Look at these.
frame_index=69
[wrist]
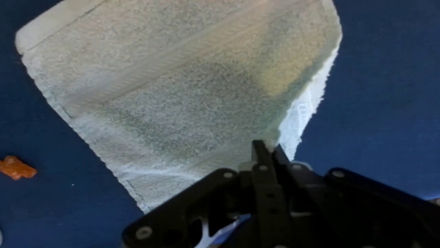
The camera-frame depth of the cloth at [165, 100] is 8.4 inches.
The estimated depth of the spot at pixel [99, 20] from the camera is 7.6 inches.
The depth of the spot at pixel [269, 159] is 5.5 inches.
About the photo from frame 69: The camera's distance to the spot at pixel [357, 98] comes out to 7.7 inches.
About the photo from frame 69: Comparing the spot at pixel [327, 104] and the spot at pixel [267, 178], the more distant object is the spot at pixel [327, 104].
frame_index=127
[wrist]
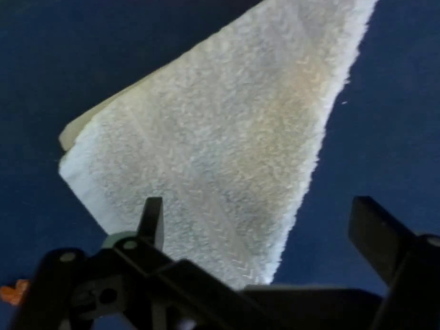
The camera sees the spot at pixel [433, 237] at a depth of 4.9 inches.
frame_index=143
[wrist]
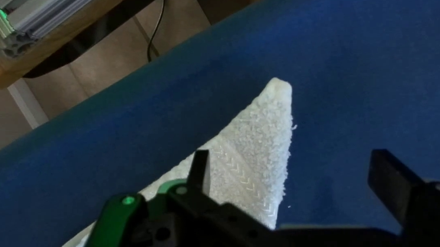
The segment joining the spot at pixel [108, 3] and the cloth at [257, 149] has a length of 9.5 inches.
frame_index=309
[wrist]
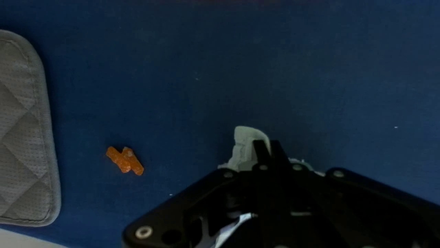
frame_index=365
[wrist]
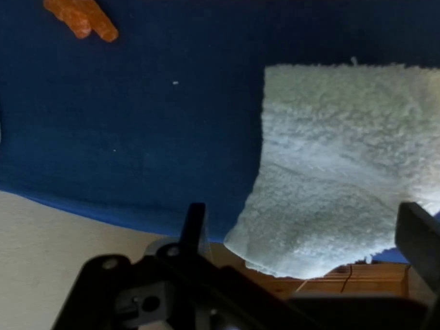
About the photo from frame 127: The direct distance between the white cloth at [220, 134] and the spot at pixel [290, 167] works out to 1.9 inches.
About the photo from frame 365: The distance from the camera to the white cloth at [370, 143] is 5.8 inches.
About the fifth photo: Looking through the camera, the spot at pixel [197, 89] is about 7.8 inches away.
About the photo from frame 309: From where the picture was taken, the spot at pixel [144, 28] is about 8.9 inches away.
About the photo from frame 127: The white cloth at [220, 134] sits 8.6 inches from the camera.
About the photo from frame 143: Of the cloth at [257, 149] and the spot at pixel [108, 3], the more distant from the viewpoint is the spot at pixel [108, 3].
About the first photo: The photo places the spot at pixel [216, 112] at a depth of 8.4 inches.
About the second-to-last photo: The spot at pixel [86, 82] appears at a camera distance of 9.6 inches.
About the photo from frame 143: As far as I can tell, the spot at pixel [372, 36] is 8.2 inches from the camera.
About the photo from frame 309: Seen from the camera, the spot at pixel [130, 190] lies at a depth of 10.7 inches.
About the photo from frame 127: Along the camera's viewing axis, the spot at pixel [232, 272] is 9.7 inches out.
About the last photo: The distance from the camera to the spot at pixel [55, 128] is 9.3 inches.
